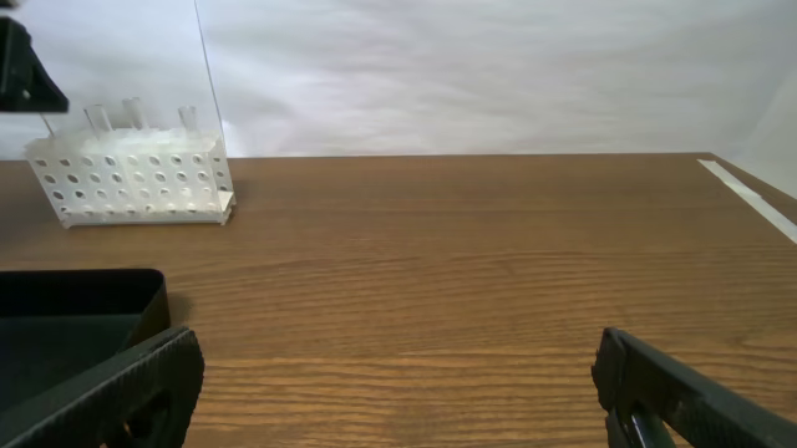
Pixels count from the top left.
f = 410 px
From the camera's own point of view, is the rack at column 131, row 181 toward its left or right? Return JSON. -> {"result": "left"}
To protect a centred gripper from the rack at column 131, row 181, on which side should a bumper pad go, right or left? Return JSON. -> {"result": "left"}
